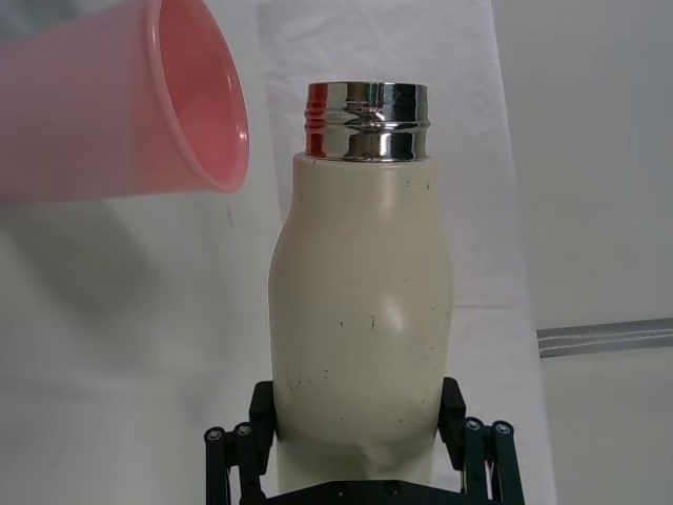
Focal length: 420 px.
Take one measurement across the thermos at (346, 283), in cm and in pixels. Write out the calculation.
Physical size ~ 6.3 cm
Edges: (269, 287), (452, 279)
Size in pixels = sqrt((452 - 269)**2 + (287 - 279)**2) = 183 px
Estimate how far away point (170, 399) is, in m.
0.243
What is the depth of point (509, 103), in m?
0.766
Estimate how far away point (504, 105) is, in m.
0.549
